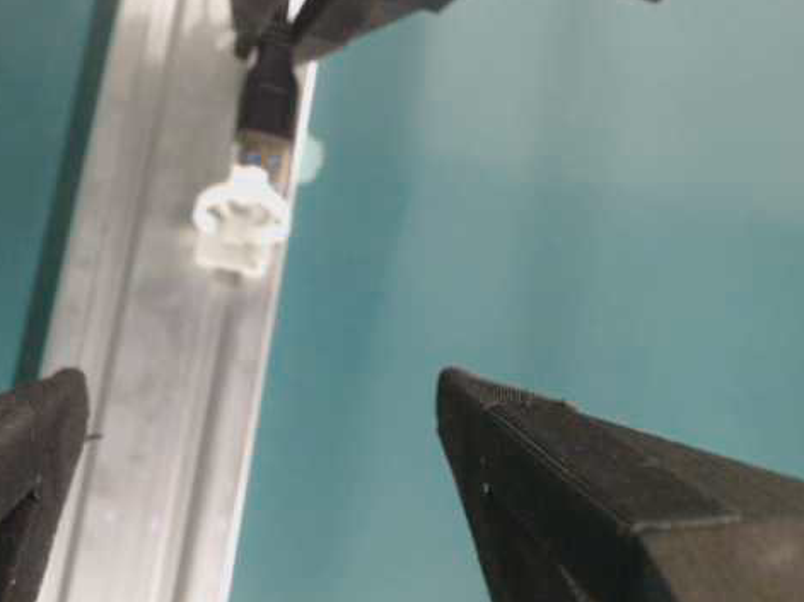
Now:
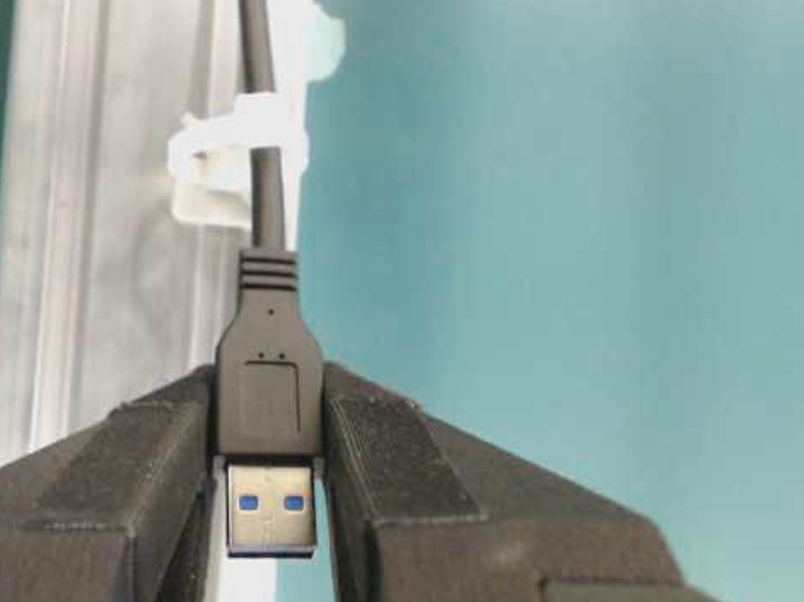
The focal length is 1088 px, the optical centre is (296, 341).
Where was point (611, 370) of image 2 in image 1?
hidden
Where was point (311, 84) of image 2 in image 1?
[299, 186]
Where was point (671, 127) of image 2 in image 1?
[555, 245]
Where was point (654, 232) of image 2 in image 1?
[537, 319]
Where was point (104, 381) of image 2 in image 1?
[132, 370]
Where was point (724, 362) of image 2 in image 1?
hidden
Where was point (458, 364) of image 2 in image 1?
[387, 398]
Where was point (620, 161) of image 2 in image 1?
[516, 265]
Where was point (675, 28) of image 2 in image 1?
[562, 176]
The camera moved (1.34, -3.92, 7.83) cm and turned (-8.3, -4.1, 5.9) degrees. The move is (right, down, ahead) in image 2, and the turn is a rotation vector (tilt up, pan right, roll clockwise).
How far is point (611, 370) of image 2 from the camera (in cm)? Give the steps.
In image 1: hidden, so can't triangulate
Estimated depth: about 24.7 cm
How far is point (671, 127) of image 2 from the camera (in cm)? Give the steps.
In image 1: (555, 245)
Lens distortion: small
With the camera's turn undone = (555, 245) rotated by (8.3, 4.1, -5.9) degrees = (627, 48)
Disparity in y = 48 - 127 = -79 px
Pixels from centre = 48 - 341 = -293 px
Depth = (focal length * move down - pixels from centre * move ahead) / disparity = (1088 * (-3.92) - (-293) * 7.83) / (-79) = (-4264.96 - (-2294.19)) / (-79) = -1970.77 / (-79) = 24.9 cm
